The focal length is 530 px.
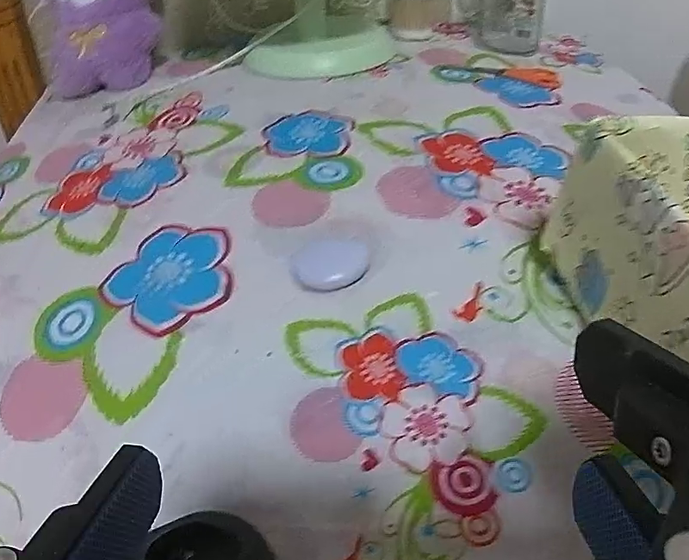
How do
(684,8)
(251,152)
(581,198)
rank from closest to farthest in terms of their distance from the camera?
(581,198)
(251,152)
(684,8)

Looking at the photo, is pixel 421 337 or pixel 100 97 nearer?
pixel 421 337

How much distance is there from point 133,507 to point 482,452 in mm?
161

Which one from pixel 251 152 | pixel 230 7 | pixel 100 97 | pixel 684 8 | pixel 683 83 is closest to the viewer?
pixel 251 152

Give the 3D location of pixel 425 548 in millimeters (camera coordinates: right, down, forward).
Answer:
(31, 104, 186)

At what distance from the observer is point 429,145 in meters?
0.401

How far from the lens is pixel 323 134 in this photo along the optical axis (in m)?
0.418

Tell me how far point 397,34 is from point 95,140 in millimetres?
371

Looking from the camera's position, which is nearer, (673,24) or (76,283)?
(76,283)

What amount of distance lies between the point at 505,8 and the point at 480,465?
51.1 centimetres

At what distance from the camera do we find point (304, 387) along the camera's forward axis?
0.245m

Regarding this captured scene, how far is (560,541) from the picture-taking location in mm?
182

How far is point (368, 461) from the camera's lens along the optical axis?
0.215 metres

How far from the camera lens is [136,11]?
49.9 cm

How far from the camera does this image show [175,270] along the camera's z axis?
0.308 meters

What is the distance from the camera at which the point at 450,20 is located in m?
0.652

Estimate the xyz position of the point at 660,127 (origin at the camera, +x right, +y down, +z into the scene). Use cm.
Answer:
(16.3, -8.1, 23.3)

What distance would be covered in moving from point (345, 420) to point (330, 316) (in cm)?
6.3

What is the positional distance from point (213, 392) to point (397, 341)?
9.4cm

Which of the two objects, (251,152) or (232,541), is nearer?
(232,541)

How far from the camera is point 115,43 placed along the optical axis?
0.497m

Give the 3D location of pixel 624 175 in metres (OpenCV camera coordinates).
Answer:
(0.121, -0.046, 0.204)

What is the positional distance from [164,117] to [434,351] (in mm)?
354
